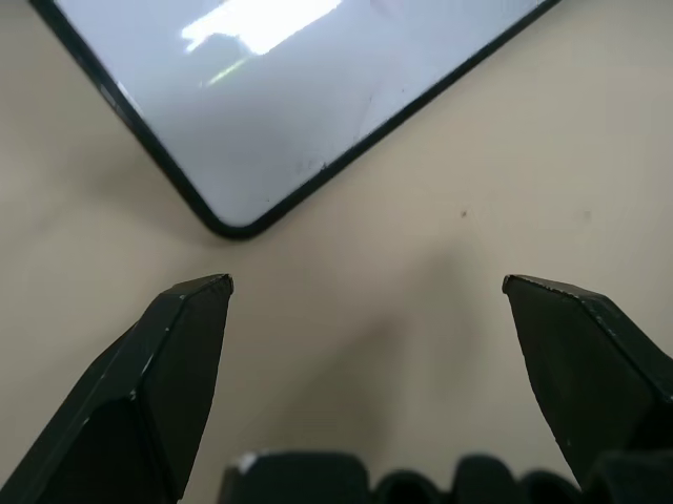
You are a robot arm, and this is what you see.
In this picture, how far from the camera is the spot at [387, 103] in centimetres?
Answer: 14.0
Which is nearer to us in this shot, the spot at [376, 81] or the spot at [197, 313]?
Answer: spot at [197, 313]
Does the spot at [157, 142] or the spot at [576, 458] sit farther from the camera?
Answer: spot at [157, 142]
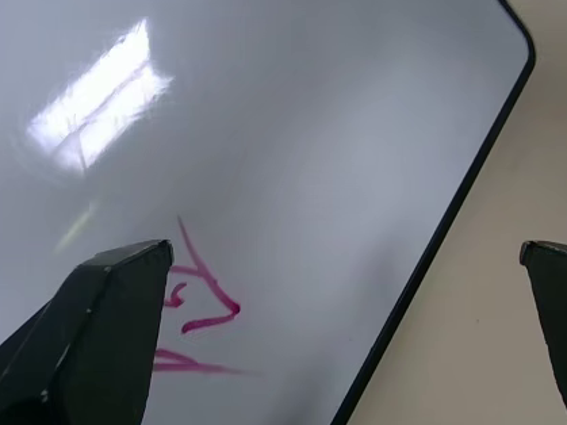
In this picture, how far from the camera is the spot at [50, 359] in centimetres?
Answer: 6.3
Which is nearer to us in this shot, the spot at [417, 214] or the spot at [123, 409]?
Answer: spot at [123, 409]
Does the spot at [489, 145] or the spot at [413, 288] sit farther from the camera?
Answer: spot at [489, 145]
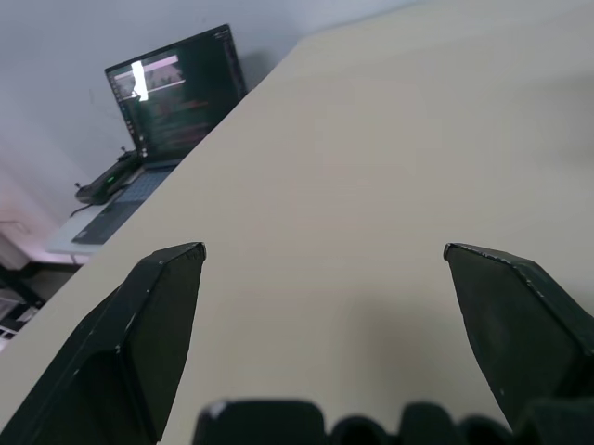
In this picture, how far from the camera is the spot at [570, 346] in centimetres?
Answer: 6.0
Which is nearer to us in this shot, the spot at [183, 328] or the spot at [198, 39]?
Answer: spot at [183, 328]
Does the spot at [105, 198] or the spot at [466, 291] sit farther from the camera?
Answer: spot at [105, 198]
